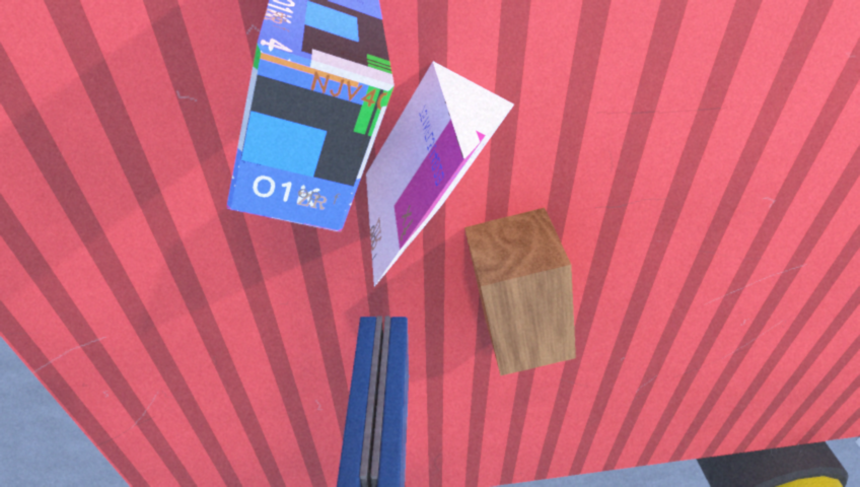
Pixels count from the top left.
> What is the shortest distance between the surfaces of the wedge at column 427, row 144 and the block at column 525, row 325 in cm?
1.5
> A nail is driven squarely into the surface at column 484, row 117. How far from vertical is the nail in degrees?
90
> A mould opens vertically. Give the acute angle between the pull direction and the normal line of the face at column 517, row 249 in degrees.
90
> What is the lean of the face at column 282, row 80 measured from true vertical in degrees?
90
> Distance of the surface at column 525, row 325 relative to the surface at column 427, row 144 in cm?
8.8
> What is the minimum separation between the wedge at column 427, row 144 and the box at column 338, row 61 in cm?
2.4
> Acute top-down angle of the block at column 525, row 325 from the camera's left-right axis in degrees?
78
